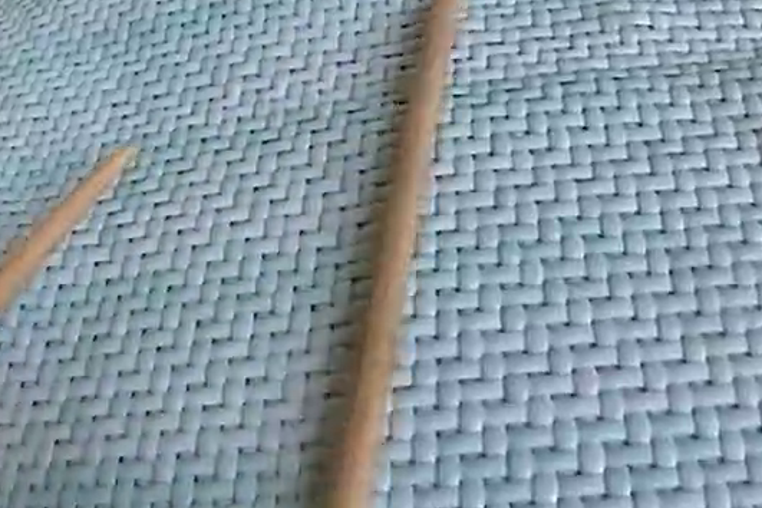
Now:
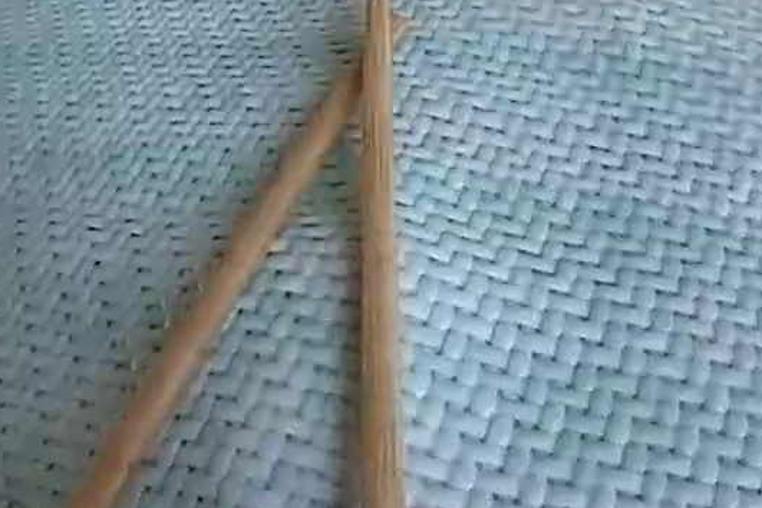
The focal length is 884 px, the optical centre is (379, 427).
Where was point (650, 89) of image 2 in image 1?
[163, 38]
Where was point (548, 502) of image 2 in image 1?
[68, 396]
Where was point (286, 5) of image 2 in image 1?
out of view
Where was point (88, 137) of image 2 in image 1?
out of view
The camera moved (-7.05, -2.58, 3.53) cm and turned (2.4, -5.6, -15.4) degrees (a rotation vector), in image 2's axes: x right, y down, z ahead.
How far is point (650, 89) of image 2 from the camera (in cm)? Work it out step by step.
Same point in image 1: (163, 38)
Lens distortion: too large to triangulate
Depth ~ 18.9 cm
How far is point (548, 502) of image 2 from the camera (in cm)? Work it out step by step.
Same point in image 1: (68, 396)
Lens distortion: too large to triangulate
Depth ~ 14.1 cm
